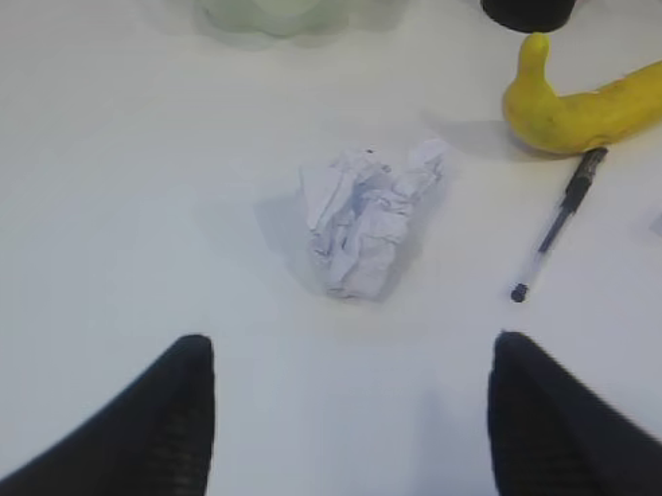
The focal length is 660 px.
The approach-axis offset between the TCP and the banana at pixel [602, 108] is 35.8 cm.
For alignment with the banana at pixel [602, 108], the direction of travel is right.
